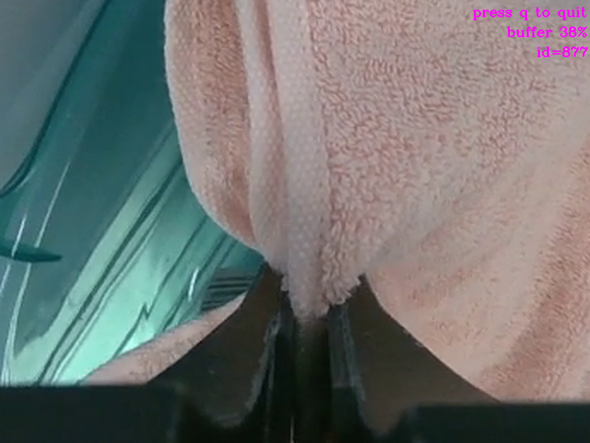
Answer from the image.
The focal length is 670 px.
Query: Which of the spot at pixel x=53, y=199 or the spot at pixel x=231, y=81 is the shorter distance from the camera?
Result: the spot at pixel x=231, y=81
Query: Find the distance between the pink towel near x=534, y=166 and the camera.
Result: 0.161 m
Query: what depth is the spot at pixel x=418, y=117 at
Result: 0.131 m
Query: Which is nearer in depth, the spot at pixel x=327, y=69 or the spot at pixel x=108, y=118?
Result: the spot at pixel x=327, y=69
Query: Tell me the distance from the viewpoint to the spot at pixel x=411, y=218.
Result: 0.130 m
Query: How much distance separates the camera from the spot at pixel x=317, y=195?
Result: 0.117 m
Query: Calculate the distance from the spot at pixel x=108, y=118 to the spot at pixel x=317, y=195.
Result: 0.078 m
